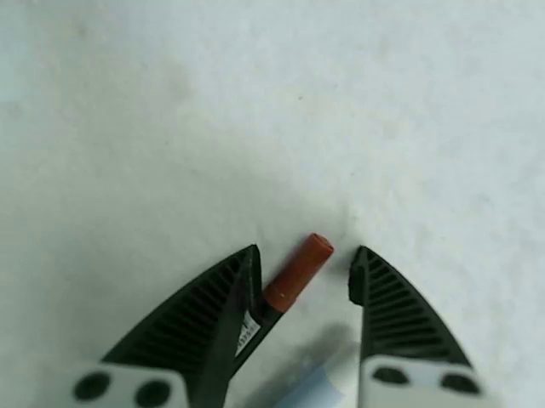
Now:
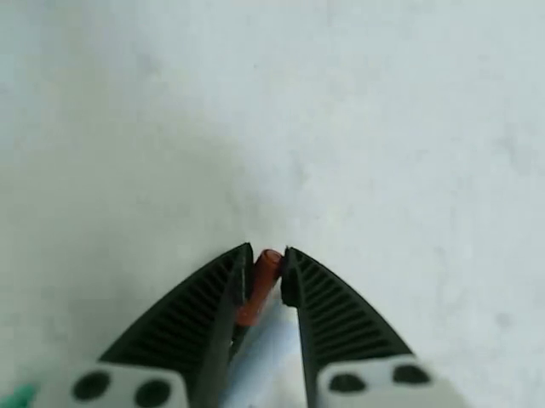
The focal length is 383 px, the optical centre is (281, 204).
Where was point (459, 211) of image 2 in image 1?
[504, 256]
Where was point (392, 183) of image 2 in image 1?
[428, 222]
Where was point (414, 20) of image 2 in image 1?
[458, 40]
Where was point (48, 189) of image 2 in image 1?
[36, 217]
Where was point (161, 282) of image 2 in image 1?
hidden
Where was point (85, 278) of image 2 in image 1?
[74, 318]
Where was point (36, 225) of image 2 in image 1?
[21, 257]
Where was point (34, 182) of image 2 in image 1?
[20, 209]
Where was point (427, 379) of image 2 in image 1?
on the gripper
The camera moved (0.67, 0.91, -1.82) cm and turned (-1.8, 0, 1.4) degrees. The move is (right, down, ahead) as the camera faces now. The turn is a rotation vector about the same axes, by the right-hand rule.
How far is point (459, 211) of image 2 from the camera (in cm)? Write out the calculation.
Match in image 1: (504, 256)
Lens distortion: small
Without the rotation = (504, 256) rotated by (1.8, 0, -1.4) degrees = (504, 238)
Parallax in x = 504 - 459 = 45 px
Pixels from centre = 504 - 281 = 223 px
Depth = (focal length * move right - pixels from centre * move ahead) / parallax = (383 * 0.67 - 223 * (-1.82)) / 45 = (256.61 - (-405.86)) / 45 = 662.47 / 45 = 14.7 cm
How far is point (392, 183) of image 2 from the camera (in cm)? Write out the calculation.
Match in image 1: (428, 222)
Lens distortion: small
Without the rotation = (428, 222) rotated by (1.8, 0, -1.4) degrees = (428, 206)
Parallax in x = 428 - 392 = 36 px
Pixels from centre = 428 - 281 = 147 px
Depth = (focal length * move right - pixels from centre * move ahead) / parallax = (383 * 0.67 - 147 * (-1.82)) / 36 = (256.61 - (-267.54)) / 36 = 524.15 / 36 = 14.6 cm
